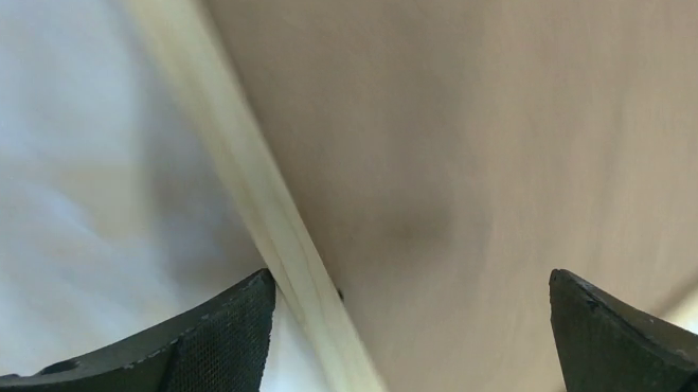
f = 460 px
| the board @ 552,127 lateral side | right |
| the rail @ 276,233 left/right of gripper | left |
| fingertip plane to the board @ 552,127 | 3.0 inches |
